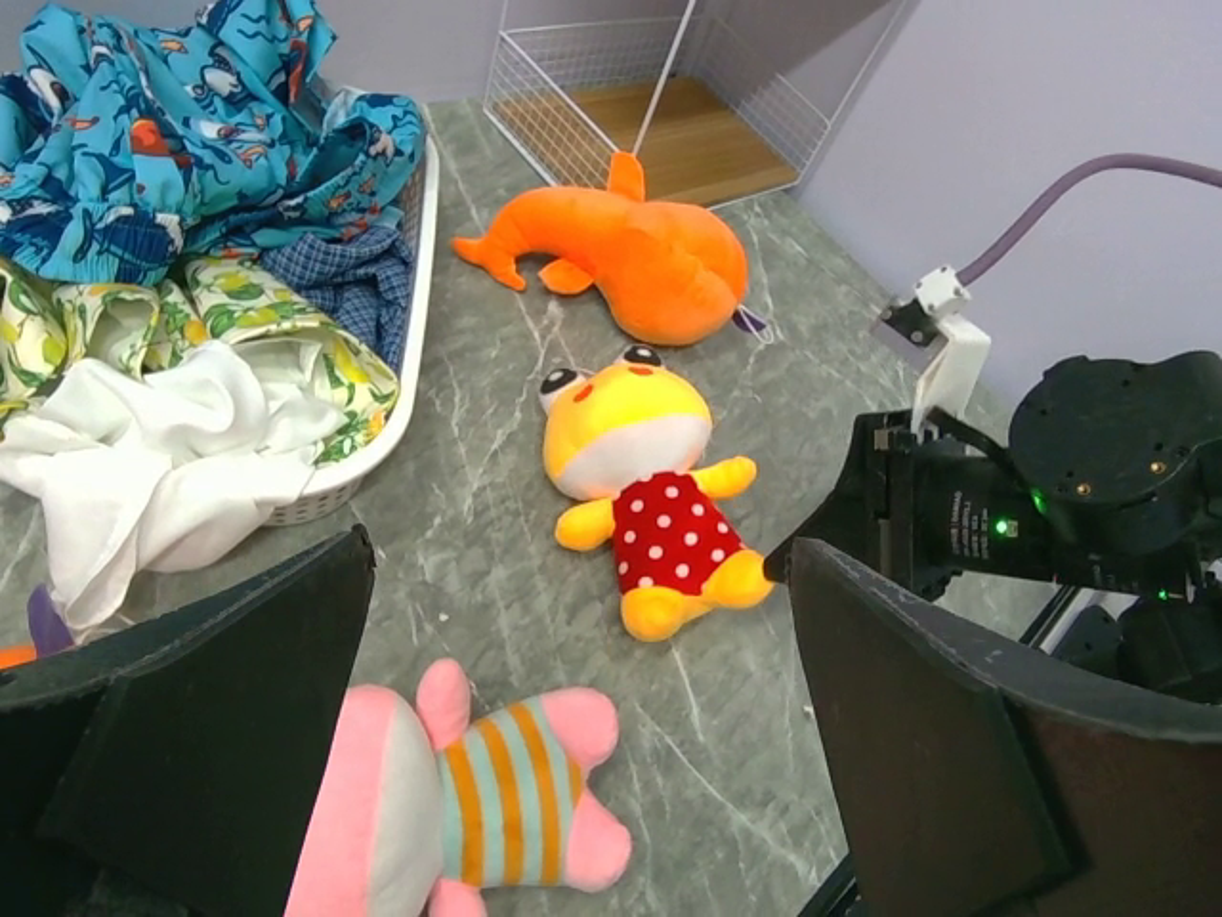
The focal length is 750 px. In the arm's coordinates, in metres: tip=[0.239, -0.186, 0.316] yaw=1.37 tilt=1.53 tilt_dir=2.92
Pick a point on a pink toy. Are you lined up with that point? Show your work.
Pink toy: pixel (443, 807)
Where the gripper would land, going straight down: (433, 802)
Error right in the image ≈ 0.006 m
Error up in the image ≈ 0.000 m
Image right, in the arm's axes = (cos(yaw), sin(yaw)) = (cos(1.37), sin(1.37)) = (0.199, 0.980)
Image up, in the arm's axes = (-sin(yaw), cos(yaw)) = (-0.980, 0.199)
Move = error right × image right + error up × image up = 0.006 × (0.199, 0.980) + 0.000 × (-0.980, 0.199) = (0.001, 0.006) m
Target = tip + move = (0.239, -0.186) + (0.001, 0.006) = (0.240, -0.180) m
Distance to move = √(0.001² + 0.006²) = 0.006 m
Lined up (within 0.02 m)? 0.006 < 0.02, so yes
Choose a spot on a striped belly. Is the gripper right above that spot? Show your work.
Striped belly: pixel (510, 784)
Where the gripper would land, going straight down: (433, 802)
Error right in the image ≈ 0.035 m
Error up in the image ≈ 0.012 m
Image right, in the arm's axes = (cos(yaw), sin(yaw)) = (cos(1.37), sin(1.37)) = (0.199, 0.980)
Image up, in the arm's axes = (-sin(yaw), cos(yaw)) = (-0.980, 0.199)
Move = error right × image right + error up × image up = 0.035 × (0.199, 0.980) + 0.012 × (-0.980, 0.199) = (-0.005, 0.037) m
Target = tip + move = (0.239, -0.186) + (-0.005, 0.037) = (0.234, -0.149) m
Distance to move = √((-0.005)² + 0.037²) = 0.037 m
Lined up (within 0.02 m)? 0.037 ≥ 0.02, so no
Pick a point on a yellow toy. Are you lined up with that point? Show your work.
Yellow toy: pixel (625, 434)
Where the gripper would land, going straight down: (433, 802)
Error right in the image ≈ 0.085 m
Error up in the image ≈ 0.219 m
Image right, in the arm's axes = (cos(yaw), sin(yaw)) = (cos(1.37), sin(1.37)) = (0.199, 0.980)
Image up, in the arm's axes = (-sin(yaw), cos(yaw)) = (-0.980, 0.199)
Move = error right × image right + error up × image up = 0.085 × (0.199, 0.980) + 0.219 × (-0.980, 0.199) = (-0.198, 0.127) m
Target = tip + move = (0.239, -0.186) + (-0.198, 0.127) = (0.041, -0.059) m
Distance to move = √((-0.198)² + 0.127²) = 0.235 m
Lined up (within 0.02 m)? 0.235 ≥ 0.02, so no
